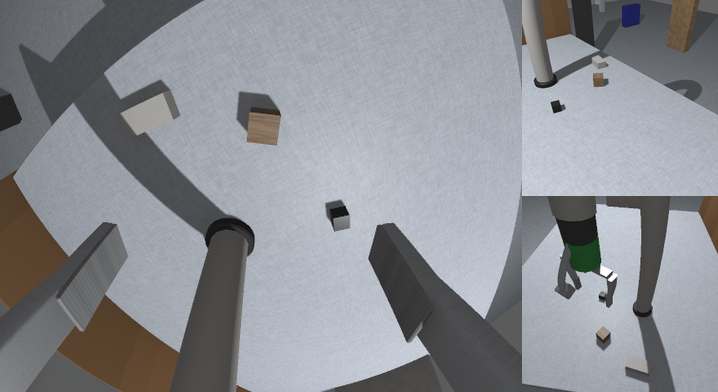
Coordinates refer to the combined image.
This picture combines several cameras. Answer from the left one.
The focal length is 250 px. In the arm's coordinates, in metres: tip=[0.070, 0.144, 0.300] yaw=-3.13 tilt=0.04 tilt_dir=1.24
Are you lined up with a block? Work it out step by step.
Block: pixel (263, 126)
Spot straight below the gripper: (261, 106)
Offset right in the image ≈ 0.004 m
Offset up in the image ≈ -0.020 m
Image right, in the arm's axes = (cos(yaw), sin(yaw)) = (cos(-3.13), sin(-3.13)) = (-1.000, -0.012)
Image up, in the arm's axes = (-sin(yaw), cos(yaw)) = (0.012, -1.000)
Move = offset right · image right + offset up · image up = 0.004 · (-1.000, -0.012) + (-0.020) · (0.012, -1.000) = (-0.004, 0.020) m
New position = tip + move = (0.070, 0.144) + (-0.004, 0.020) = (0.066, 0.164) m
Distance to move = √((-0.004)² + 0.020²) = 0.02040 m
Lined up (within 0.02 m)? 0.02040 ≥ 0.02, so no
